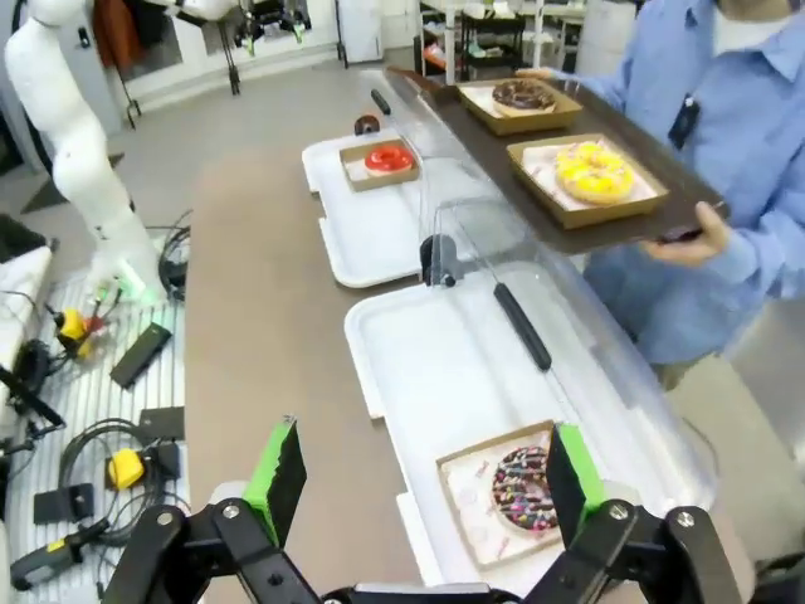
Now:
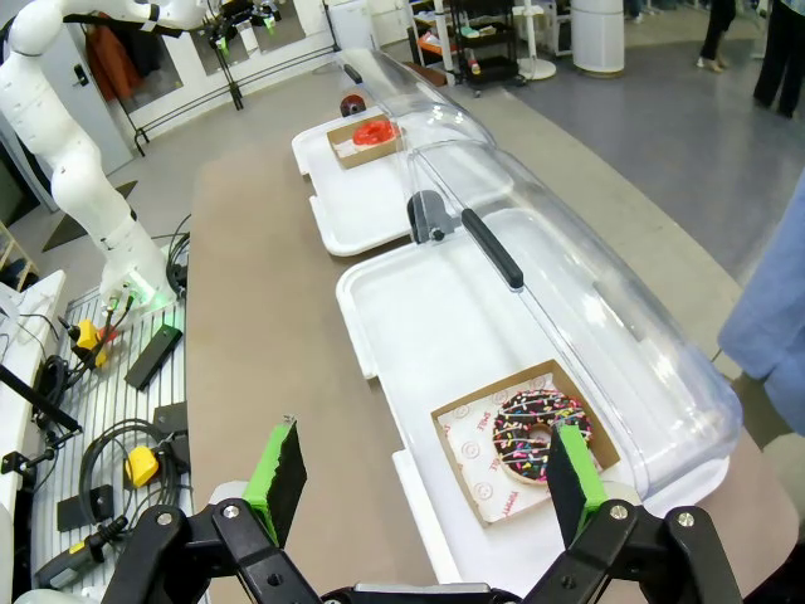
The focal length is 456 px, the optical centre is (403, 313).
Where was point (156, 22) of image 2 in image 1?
[181, 7]
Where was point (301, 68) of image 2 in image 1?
[302, 61]
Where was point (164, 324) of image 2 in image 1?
[152, 321]
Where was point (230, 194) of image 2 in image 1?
[235, 199]
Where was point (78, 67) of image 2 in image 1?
[82, 29]
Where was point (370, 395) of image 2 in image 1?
[374, 434]
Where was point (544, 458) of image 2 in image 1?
[538, 512]
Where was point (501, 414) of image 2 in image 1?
[501, 468]
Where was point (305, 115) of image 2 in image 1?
[301, 110]
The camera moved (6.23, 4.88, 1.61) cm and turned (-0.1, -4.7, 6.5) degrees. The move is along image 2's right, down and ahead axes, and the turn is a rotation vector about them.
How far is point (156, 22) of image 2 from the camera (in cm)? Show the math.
Same point in image 1: (181, 7)
Lens distortion: too large to triangulate
Depth by eye ~ 74.3 cm
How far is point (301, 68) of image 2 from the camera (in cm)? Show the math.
Same point in image 1: (302, 61)
Lens distortion: too large to triangulate
Depth by eye ~ 372.8 cm
